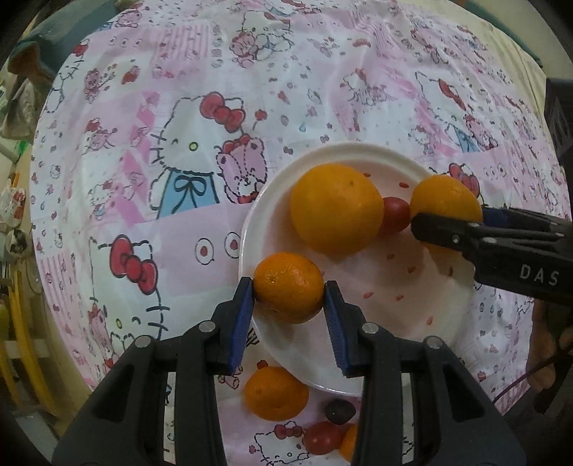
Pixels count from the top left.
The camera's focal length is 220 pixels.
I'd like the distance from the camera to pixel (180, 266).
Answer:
0.145 metres from the camera.
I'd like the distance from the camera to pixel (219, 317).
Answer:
0.085 metres from the camera.
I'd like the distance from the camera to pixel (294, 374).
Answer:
0.119 metres from the camera.
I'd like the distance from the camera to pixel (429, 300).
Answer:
0.157 metres from the camera.
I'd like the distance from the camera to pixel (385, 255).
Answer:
0.172 metres from the camera.
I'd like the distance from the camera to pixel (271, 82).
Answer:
0.187 metres from the camera.
